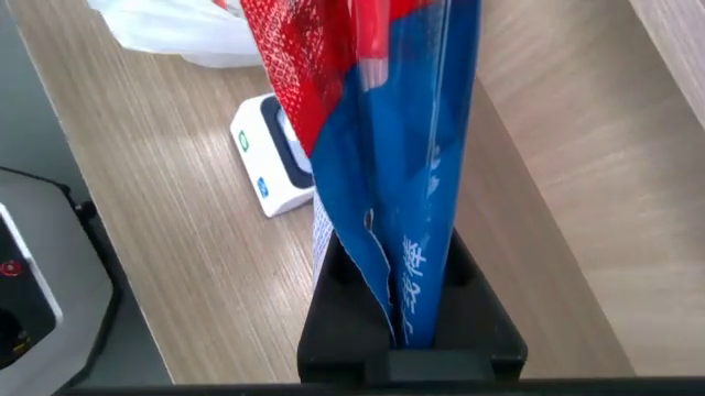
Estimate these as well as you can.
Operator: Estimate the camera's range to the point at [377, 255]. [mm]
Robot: 75 mm
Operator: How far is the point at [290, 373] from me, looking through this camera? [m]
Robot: 0.289 m
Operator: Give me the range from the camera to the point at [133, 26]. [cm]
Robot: 27.9 cm
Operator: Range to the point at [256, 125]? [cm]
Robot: 30.8 cm
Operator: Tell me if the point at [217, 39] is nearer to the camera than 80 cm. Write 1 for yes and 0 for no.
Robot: 1
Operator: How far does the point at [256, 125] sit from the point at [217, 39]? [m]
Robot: 0.083 m
